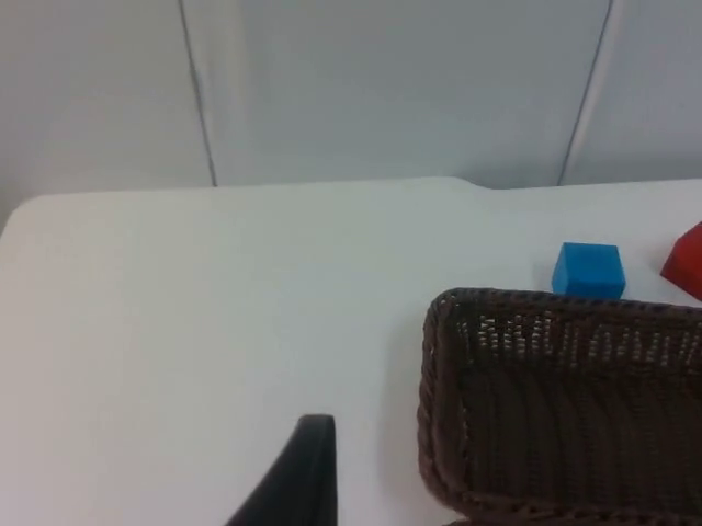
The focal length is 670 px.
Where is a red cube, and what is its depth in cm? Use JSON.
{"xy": [683, 265], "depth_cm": 63.1}
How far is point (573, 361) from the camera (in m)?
0.559
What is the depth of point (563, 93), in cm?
70.1
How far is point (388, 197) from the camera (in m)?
0.735
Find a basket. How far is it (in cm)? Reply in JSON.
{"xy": [559, 415], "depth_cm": 53.0}
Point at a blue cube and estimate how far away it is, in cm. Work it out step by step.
Position in the image: (588, 271)
Edge pixels: (555, 268), (624, 272)
Apparent span = sqrt((624 - 555)**2 + (272 - 268)**2) = 69 px
Actual span ~ 6.0 cm
Distance from the camera = focal length * actual span / apparent span = 670 * 6.0 / 69 = 58.3 cm
